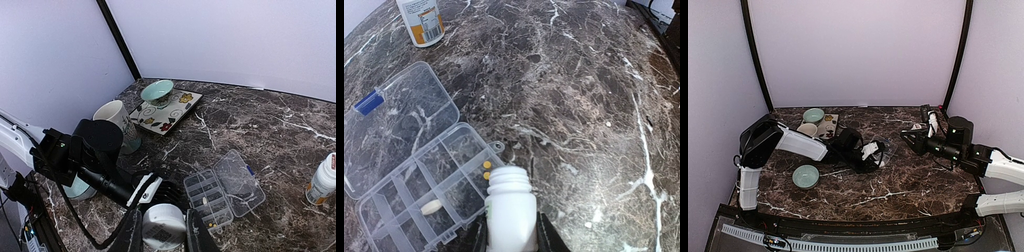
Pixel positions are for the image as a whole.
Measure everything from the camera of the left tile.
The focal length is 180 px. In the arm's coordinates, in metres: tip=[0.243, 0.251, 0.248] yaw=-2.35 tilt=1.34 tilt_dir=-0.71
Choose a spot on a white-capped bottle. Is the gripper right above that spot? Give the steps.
White-capped bottle: pixel (164, 226)
Spot straight below the gripper: (164, 218)
Error right in the picture ~ 0.003 m
Error up in the picture ~ -0.009 m
Picture right, in the arm's axes = (cos(yaw), sin(yaw)) = (cos(-2.35), sin(-2.35)) = (-0.703, -0.711)
Picture up, in the arm's axes = (-sin(yaw), cos(yaw)) = (0.711, -0.703)
Move = error right * picture right + error up * picture up = 0.003 * (-0.703, -0.711) + (-0.009) * (0.711, -0.703) = (-0.009, 0.004) m
Target = tip + move = (0.243, 0.251) + (-0.009, 0.004) = (0.234, 0.255) m
Distance to move = sqrt((-0.009)**2 + 0.004**2) = 0.010 m
Lined up (within 0.02 m)? 0.010 < 0.02, so yes
